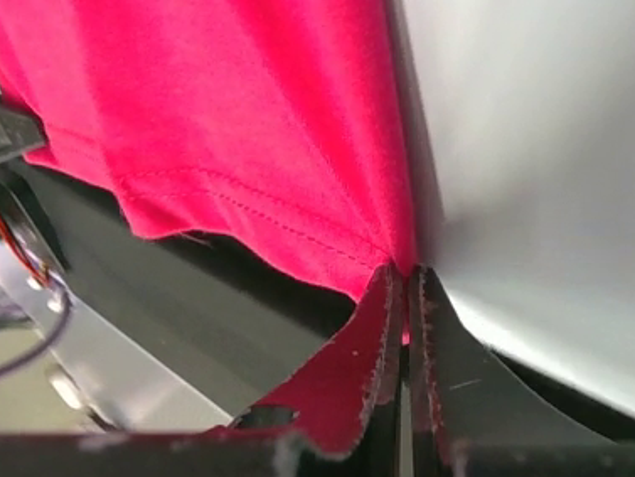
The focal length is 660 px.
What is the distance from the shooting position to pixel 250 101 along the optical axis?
0.583 feet

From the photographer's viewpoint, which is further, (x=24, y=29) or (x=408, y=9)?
(x=24, y=29)

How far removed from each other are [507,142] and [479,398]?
63mm

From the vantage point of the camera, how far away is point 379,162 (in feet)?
0.472

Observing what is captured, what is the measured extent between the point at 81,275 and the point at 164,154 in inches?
8.54

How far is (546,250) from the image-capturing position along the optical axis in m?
0.131

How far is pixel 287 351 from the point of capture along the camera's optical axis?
10.33 inches

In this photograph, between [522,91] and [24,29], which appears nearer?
[522,91]

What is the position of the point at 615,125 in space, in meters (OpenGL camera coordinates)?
(0.051, 0.020, -0.108)

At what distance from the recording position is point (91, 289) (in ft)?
1.366

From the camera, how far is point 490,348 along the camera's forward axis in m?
0.160

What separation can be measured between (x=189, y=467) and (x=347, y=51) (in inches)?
4.35

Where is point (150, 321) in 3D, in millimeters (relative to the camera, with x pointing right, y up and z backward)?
(-93, -47, -378)

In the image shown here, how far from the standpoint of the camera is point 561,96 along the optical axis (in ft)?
0.371

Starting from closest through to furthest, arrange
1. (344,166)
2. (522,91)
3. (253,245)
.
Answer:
(522,91)
(344,166)
(253,245)

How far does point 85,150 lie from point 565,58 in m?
0.215

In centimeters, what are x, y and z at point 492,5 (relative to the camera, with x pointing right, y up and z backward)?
(3.1, 4.1, -11.5)

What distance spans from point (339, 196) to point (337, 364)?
0.262 ft

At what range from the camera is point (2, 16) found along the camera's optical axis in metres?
0.271

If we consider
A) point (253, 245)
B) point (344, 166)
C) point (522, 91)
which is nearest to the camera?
point (522, 91)

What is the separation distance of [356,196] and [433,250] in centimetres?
2.3

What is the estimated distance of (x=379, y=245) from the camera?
6.51 inches

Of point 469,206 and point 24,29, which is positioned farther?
point 24,29
